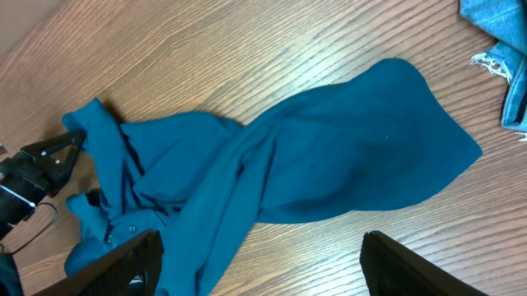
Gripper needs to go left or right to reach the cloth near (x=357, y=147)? right
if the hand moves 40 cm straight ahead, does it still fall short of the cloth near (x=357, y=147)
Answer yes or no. no
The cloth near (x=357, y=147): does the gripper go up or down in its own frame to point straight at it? down
